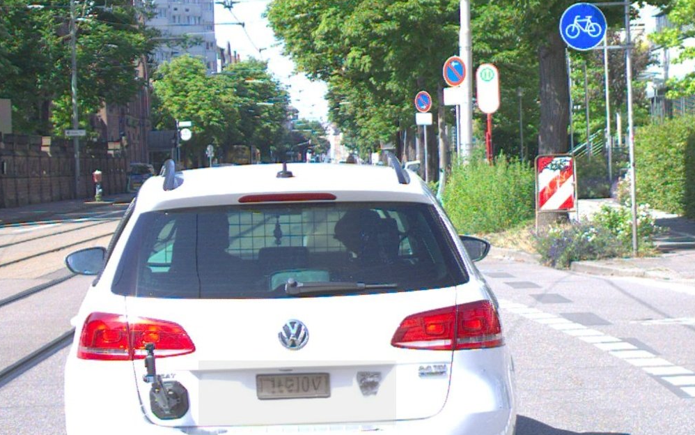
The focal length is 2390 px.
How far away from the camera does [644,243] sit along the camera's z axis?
103 ft

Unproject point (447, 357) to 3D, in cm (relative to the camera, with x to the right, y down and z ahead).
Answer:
(34, 47, 811)

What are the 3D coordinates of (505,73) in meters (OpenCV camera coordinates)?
(3.82, -3.46, 57.76)

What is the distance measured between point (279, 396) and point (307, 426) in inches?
6.8

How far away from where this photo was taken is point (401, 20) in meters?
69.4

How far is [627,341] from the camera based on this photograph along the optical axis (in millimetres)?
18256

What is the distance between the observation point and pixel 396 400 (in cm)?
810

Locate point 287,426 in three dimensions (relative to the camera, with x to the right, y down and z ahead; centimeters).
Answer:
(-20, 69, 799)

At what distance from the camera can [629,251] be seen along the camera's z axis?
1201 inches

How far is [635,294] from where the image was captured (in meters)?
23.8

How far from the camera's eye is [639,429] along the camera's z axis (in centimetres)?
1255

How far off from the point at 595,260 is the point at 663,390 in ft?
53.5

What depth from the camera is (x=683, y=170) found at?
162 ft

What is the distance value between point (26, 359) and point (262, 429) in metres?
10.6

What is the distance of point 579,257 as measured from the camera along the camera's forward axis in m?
30.7
